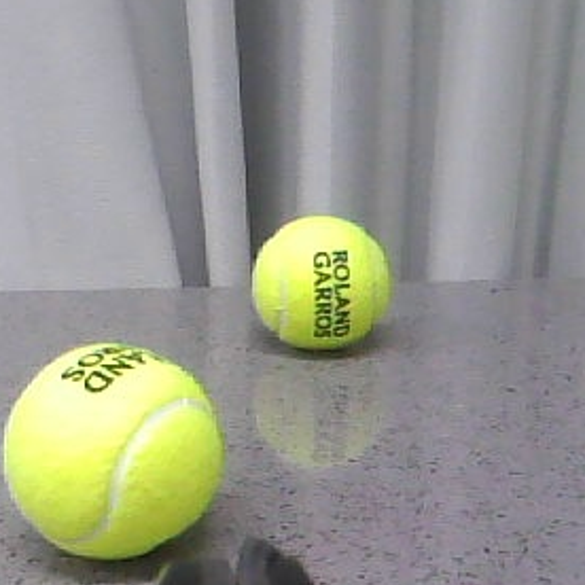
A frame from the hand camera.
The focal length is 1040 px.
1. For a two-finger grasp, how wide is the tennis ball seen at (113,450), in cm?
Roughly 6.8 centimeters
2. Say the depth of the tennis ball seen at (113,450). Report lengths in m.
Roughly 0.302 meters
